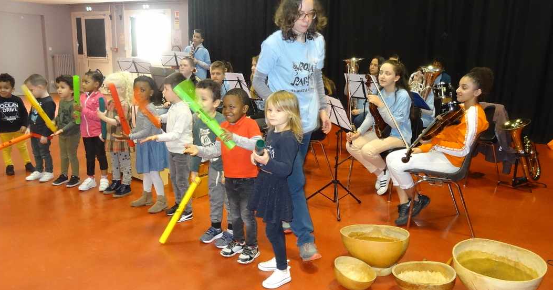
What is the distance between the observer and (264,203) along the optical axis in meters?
2.58

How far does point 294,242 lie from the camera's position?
3.35m

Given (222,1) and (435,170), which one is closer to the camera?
(435,170)

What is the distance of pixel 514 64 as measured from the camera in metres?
7.54

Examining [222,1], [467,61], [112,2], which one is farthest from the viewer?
[112,2]

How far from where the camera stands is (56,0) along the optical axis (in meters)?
14.0

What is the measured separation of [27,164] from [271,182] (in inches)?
156

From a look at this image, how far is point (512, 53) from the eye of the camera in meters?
7.48

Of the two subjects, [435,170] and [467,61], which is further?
[467,61]

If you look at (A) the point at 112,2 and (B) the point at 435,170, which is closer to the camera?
(B) the point at 435,170

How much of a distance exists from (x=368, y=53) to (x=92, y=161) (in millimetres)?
6430

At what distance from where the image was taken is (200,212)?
12.9 feet

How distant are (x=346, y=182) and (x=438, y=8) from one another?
15.9 feet

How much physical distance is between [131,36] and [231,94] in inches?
502

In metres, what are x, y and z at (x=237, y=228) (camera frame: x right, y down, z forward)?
(-0.29, 0.62, 3.09)

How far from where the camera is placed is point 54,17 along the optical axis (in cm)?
1522

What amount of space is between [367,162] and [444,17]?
5016mm

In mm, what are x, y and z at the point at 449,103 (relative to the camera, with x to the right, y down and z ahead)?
(1451, -348, 3571)

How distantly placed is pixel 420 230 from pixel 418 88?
2.49 meters

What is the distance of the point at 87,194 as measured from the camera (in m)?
4.35

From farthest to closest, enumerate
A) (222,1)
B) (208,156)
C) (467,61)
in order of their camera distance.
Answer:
(222,1), (467,61), (208,156)

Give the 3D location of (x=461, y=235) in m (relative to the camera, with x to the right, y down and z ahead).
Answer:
(1.56, 0.76, 3.58)

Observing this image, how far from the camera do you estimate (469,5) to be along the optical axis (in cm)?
779
